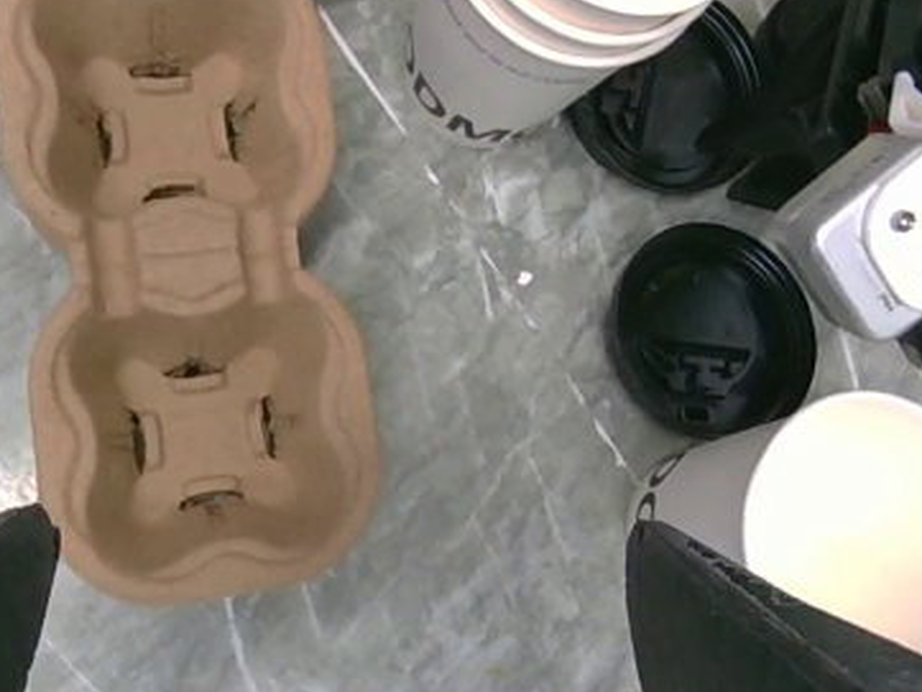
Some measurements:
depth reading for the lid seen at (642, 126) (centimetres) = 41.8
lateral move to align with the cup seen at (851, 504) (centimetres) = right by 15.7
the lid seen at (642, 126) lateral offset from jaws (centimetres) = right by 11.4
